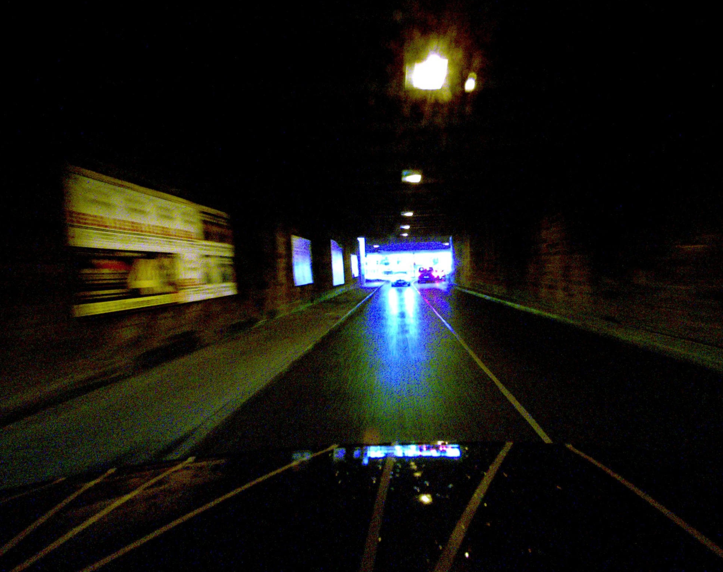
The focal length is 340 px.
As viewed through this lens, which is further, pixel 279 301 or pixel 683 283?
pixel 279 301

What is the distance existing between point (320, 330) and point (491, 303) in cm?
892

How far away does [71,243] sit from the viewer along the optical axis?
4.24 meters

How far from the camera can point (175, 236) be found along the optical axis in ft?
19.8

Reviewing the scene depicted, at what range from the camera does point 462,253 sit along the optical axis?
26.3 m

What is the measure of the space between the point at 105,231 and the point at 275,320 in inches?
232

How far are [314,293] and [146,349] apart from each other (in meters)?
9.55

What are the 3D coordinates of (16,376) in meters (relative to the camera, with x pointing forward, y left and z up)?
(3.67, 3.31, -0.87)

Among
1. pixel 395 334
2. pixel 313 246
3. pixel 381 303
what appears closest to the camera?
pixel 395 334

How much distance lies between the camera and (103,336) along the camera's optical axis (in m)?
4.61

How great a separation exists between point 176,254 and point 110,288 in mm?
1415

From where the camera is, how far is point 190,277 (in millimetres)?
6337

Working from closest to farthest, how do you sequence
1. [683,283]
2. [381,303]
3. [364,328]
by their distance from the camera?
[683,283] → [364,328] → [381,303]

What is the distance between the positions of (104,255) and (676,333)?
894 centimetres

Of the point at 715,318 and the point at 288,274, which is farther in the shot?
the point at 288,274

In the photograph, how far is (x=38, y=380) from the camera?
3861mm

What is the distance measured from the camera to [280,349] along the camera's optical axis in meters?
7.05

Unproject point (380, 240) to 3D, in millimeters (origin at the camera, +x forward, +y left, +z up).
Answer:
(38252, -2271, 5180)

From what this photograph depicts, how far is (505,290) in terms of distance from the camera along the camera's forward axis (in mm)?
15195

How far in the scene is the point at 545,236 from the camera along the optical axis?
10.7 meters

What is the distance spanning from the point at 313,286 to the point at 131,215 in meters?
9.75

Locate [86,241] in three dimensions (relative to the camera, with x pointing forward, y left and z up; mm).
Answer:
(4403, 3277, 544)

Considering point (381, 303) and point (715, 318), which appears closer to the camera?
point (715, 318)
